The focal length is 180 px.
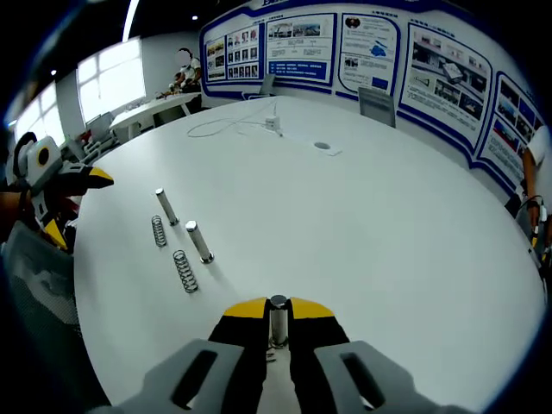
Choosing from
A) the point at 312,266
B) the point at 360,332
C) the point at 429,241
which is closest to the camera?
the point at 360,332

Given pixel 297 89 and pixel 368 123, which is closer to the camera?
pixel 368 123

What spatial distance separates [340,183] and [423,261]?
0.639ft

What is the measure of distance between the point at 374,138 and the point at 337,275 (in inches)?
21.04

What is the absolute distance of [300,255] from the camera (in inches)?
8.03

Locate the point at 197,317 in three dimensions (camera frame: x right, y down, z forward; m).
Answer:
(-0.081, 0.102, 0.146)

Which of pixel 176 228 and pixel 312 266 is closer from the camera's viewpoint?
pixel 312 266

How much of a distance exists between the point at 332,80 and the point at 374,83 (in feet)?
1.787

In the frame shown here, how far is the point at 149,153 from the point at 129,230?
32.8 cm

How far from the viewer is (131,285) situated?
0.157 meters

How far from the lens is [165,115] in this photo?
202.6cm

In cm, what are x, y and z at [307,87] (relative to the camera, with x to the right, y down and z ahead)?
(38.0, -170.3, 199.5)

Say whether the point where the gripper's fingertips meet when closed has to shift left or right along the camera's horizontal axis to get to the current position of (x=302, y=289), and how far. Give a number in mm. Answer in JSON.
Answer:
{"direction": "right", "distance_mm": 20}

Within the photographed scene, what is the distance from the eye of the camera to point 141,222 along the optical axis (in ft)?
0.755

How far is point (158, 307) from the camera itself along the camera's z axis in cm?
14.6

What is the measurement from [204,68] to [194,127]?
4.390m

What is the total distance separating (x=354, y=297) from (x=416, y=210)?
0.220 meters

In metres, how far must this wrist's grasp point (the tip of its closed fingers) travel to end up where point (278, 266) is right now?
0.068

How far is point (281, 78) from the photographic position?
214.2 cm

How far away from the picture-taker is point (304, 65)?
1.799 m

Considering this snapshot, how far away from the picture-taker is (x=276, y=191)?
0.286m

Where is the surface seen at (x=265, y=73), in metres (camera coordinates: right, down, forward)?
(-0.222, -2.246, 2.267)

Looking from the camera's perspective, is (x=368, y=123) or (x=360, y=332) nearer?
(x=360, y=332)

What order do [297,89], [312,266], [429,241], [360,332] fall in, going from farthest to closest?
[297,89]
[429,241]
[312,266]
[360,332]

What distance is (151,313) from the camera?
139 mm

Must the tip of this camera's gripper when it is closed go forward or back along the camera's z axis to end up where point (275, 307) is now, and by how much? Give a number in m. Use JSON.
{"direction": "back", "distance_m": 0.018}

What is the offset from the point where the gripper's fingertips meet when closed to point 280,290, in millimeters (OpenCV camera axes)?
(-2, 15, 48)
